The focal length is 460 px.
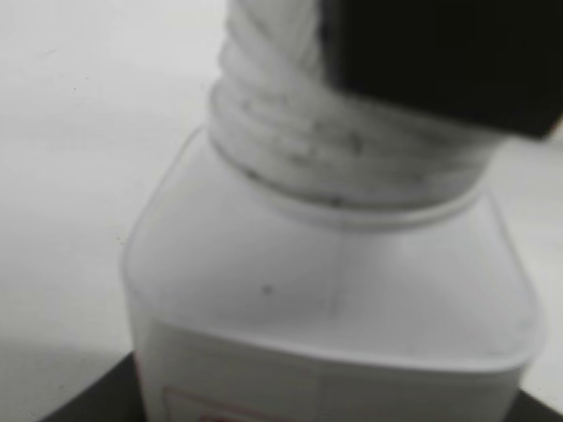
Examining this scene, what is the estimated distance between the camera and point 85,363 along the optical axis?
0.138 m

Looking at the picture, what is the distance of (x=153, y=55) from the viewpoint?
34.1 centimetres

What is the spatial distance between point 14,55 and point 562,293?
1.117 feet

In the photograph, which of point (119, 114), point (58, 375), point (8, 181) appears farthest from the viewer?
point (119, 114)

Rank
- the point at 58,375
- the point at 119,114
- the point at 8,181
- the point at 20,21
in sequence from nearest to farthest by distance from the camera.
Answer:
the point at 58,375 → the point at 8,181 → the point at 119,114 → the point at 20,21

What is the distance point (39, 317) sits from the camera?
149 mm

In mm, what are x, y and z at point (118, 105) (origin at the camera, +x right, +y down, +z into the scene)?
(-96, -62, 273)

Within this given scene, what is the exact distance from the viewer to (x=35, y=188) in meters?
0.201

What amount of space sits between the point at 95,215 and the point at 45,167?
4.2cm

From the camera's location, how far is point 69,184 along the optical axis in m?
0.207

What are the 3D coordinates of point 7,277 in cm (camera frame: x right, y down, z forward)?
(-9.3, 2.2, 16.0)

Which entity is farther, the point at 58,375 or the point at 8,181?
the point at 8,181

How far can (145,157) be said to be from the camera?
234 millimetres

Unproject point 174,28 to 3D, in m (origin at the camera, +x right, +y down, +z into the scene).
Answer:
(-0.092, -0.157, 0.397)

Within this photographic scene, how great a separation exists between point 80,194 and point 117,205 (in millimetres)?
18

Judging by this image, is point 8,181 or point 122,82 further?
point 122,82

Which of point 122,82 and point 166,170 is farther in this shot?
point 122,82

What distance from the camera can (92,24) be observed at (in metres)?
0.370

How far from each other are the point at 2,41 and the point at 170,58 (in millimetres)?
110

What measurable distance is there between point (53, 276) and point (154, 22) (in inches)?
11.95

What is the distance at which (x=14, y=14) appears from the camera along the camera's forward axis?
0.360 meters

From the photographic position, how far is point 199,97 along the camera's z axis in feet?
0.982

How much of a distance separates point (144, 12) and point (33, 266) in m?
0.320
